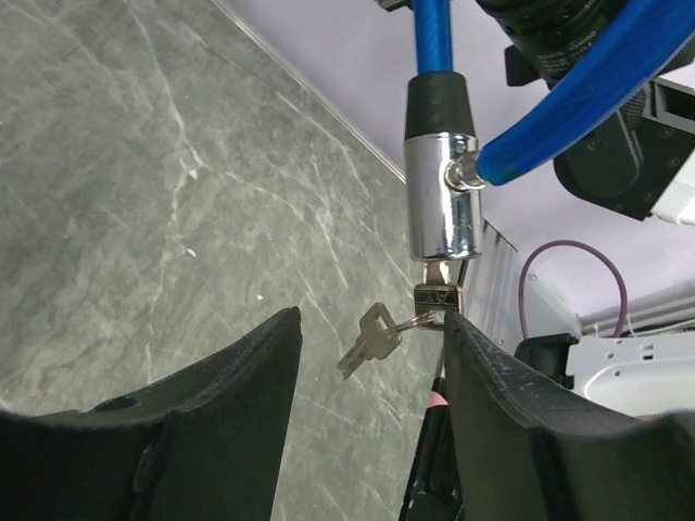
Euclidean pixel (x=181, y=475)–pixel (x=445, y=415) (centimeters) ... 46
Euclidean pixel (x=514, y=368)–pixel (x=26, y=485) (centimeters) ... 8
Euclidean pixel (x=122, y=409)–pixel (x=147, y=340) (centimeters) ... 30
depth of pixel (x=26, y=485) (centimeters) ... 4
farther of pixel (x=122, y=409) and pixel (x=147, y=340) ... pixel (x=147, y=340)
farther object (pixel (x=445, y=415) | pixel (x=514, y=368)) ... pixel (x=445, y=415)
